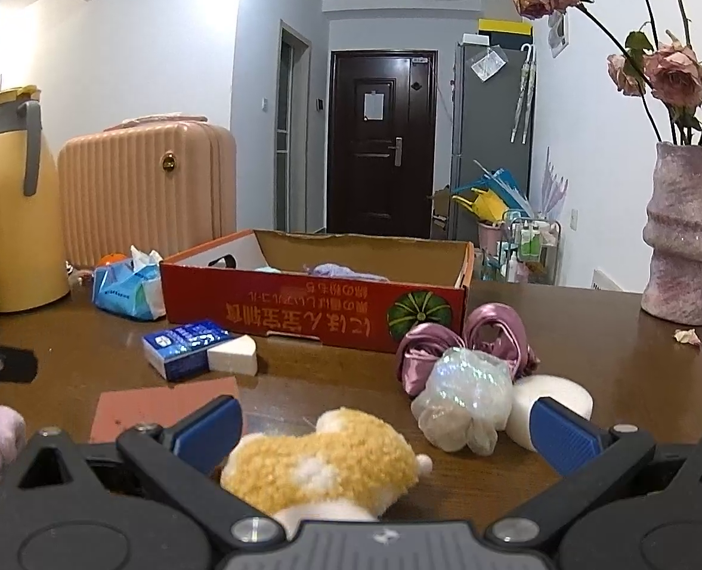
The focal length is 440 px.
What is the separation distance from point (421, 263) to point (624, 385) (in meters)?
0.325

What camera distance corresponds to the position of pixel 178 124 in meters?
0.567

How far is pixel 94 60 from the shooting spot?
2.753 m

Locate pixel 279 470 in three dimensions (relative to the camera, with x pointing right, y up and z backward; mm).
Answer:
(-31, -76, -171)

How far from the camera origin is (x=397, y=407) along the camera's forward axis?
31.9 centimetres

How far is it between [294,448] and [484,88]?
3.048 meters

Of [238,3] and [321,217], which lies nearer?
[238,3]

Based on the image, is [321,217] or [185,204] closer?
[185,204]

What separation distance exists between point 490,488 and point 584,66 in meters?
1.868

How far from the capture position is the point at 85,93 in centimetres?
284.0

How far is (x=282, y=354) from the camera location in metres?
0.406

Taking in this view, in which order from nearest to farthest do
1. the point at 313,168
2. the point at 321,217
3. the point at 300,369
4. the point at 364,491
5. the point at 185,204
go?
the point at 364,491 < the point at 300,369 < the point at 185,204 < the point at 313,168 < the point at 321,217

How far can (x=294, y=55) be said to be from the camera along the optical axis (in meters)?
3.820

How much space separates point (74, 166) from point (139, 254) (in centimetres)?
26.1

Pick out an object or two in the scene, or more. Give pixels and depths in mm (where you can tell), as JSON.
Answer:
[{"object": "yellow-and-white plush toy", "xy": [321, 462], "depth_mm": 179}, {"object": "red cardboard box", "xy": [315, 310], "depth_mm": 414}, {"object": "round white sponge", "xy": [563, 393]}, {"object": "shimmery pouf", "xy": [464, 399], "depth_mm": 244}]

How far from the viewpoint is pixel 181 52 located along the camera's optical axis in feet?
8.552

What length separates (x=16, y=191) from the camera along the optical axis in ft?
1.484

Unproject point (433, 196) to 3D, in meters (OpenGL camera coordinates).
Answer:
(0.862, 0.941, -4.589)
